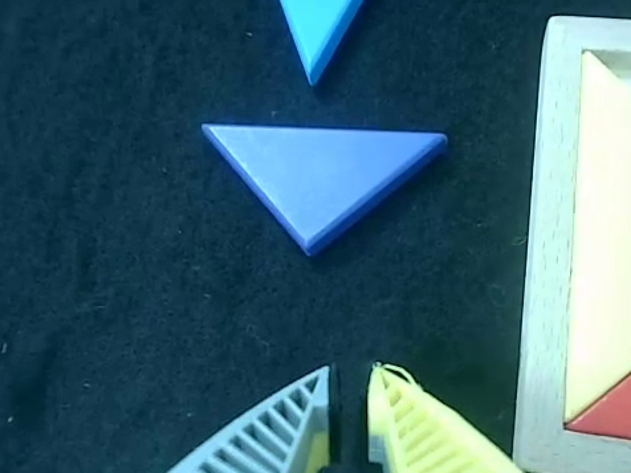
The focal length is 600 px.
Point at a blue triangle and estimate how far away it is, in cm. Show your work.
Position in the image: (318, 178)
Opposite edges: (320, 250), (325, 129)
Apparent span = √((325 - 320)² + (250 - 129)²) = 121 px
Real span ≈ 3.2 cm
Depth = focal length · real span / apparent span = 600 · 3.2 / 121 = 15.9 cm
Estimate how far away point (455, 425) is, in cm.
10.6
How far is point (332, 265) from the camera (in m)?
0.157
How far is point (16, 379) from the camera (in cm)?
15.7
